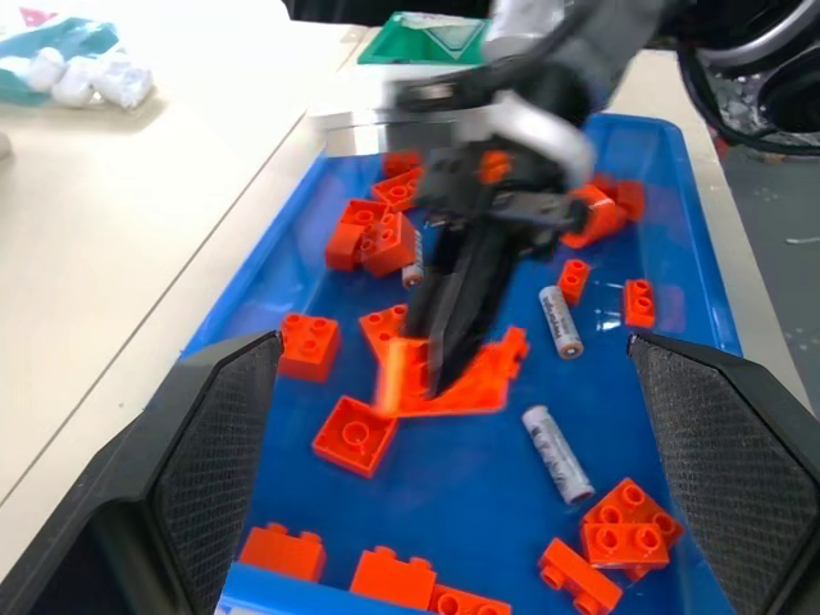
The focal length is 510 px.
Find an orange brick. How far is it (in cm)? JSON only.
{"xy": [311, 338], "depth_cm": 26.2}
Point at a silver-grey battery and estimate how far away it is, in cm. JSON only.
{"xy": [568, 474], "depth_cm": 22.2}
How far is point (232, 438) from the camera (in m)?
0.08
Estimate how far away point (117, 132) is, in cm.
47.4
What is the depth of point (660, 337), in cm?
9.6
